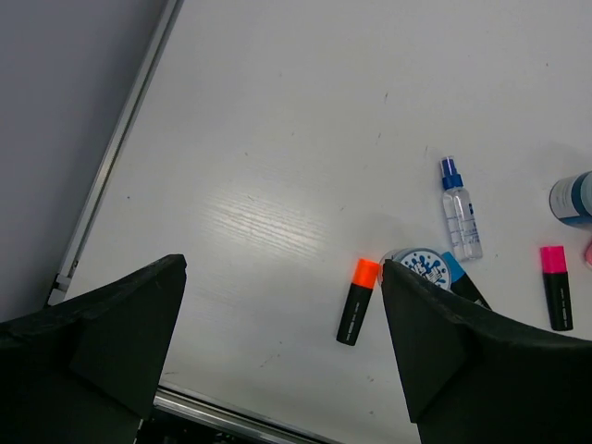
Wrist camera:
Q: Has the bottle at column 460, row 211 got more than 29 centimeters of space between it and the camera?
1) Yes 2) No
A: 1
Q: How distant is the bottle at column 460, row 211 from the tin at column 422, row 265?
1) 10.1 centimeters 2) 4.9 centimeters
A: 1
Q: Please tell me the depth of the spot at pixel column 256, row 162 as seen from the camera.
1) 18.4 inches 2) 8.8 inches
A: 1
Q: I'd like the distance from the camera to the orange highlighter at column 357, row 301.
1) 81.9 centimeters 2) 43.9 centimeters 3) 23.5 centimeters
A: 2
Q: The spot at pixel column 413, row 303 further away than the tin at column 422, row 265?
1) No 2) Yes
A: 1
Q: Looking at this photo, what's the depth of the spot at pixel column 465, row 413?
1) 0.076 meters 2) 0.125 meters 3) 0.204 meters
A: 1
